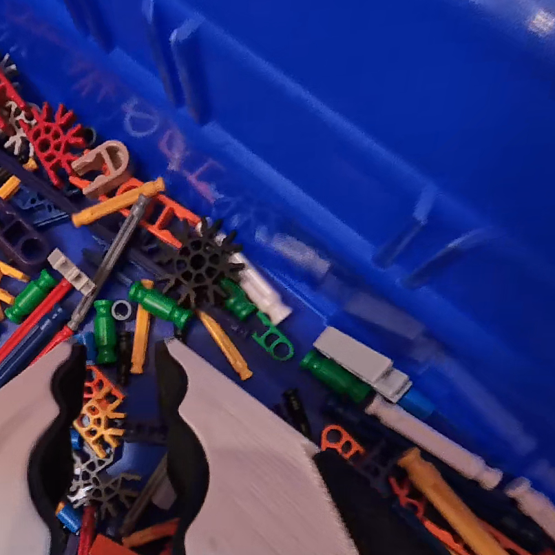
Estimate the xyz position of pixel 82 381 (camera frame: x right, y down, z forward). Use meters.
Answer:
(-0.045, 0.023, 0.121)

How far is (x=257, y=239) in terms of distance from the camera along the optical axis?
0.138 metres

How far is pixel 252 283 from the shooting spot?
0.478 ft

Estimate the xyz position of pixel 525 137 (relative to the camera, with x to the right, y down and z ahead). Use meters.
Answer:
(0.021, -0.012, 0.064)

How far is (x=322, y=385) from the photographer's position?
0.488 feet

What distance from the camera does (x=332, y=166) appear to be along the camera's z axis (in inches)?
3.57

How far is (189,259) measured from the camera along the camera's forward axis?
14.6 cm

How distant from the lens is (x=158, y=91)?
0.110m

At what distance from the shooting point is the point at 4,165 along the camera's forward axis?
5.87 inches

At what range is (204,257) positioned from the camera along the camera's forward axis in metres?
0.147

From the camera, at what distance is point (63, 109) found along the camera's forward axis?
0.505 ft
